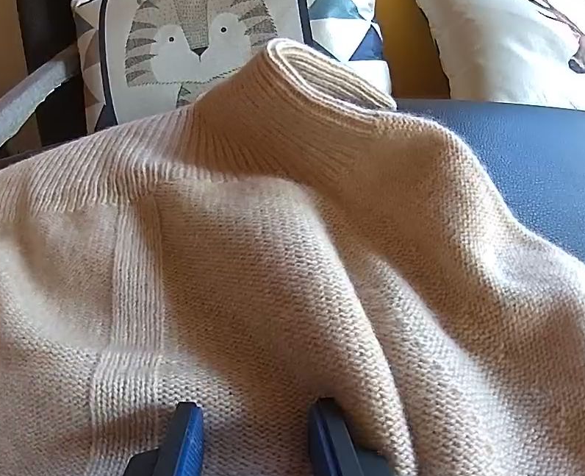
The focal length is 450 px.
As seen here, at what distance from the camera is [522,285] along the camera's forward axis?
0.472ft

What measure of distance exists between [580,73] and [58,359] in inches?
28.74

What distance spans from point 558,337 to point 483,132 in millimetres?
166

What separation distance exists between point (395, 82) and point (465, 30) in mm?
154

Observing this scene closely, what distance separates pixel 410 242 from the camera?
163mm

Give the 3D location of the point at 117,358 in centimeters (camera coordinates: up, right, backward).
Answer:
(-3.9, -5.7, -13.6)

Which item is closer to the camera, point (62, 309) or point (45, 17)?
point (62, 309)

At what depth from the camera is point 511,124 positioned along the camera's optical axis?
0.878 feet

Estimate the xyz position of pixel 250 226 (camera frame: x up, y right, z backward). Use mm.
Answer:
(4, -15, -164)

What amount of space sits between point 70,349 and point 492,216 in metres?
0.162

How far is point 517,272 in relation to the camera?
15.0 centimetres

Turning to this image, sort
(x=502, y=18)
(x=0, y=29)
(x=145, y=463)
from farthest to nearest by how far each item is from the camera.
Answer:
(x=0, y=29) > (x=502, y=18) > (x=145, y=463)

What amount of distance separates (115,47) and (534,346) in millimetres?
716

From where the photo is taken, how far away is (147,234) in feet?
0.589

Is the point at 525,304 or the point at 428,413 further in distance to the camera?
the point at 525,304

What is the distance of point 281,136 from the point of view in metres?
0.196

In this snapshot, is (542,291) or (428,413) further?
(542,291)

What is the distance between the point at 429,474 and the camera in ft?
0.318

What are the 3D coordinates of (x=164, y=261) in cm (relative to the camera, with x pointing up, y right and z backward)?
(-0.9, -4.9, -16.9)

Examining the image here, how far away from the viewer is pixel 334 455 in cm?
9.3

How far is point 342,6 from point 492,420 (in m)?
0.637

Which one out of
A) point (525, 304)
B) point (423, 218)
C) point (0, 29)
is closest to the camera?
point (525, 304)

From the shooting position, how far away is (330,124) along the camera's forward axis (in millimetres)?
187
